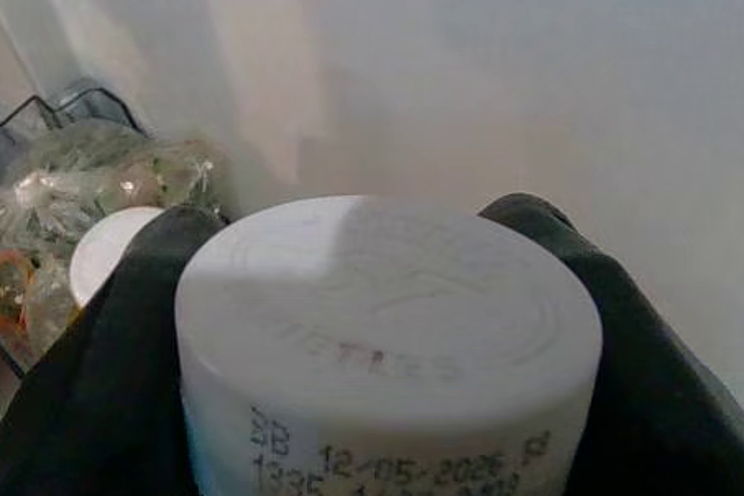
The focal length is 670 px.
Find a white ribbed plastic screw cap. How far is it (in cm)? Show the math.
Pixel: (388, 355)
Edges: (183, 391), (590, 391)
Span in the image = 590 - 183 = 407 px
Real span ~ 3.6 cm
Distance = focal length * real span / span in the image = 670 * 3.6 / 407 = 5.9 cm
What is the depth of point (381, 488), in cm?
5.4
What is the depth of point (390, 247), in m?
0.072
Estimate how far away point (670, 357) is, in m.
0.060
